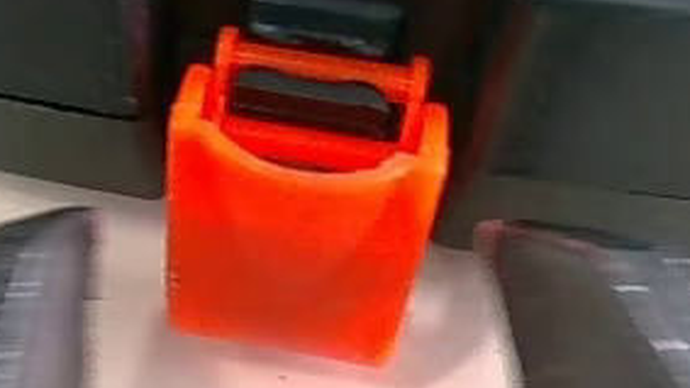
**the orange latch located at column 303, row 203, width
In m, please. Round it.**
0.03

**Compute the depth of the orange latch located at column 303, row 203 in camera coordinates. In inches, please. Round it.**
4

